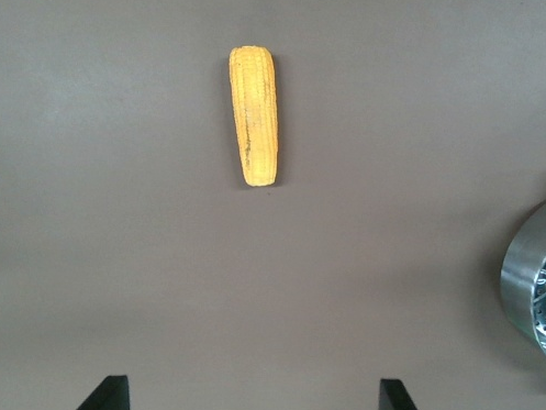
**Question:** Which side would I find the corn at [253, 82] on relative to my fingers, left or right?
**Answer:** left

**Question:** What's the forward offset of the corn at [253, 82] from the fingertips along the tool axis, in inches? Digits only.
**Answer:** 12.5

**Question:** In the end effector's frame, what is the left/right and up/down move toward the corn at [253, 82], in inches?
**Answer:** left 0.9, up 7.4

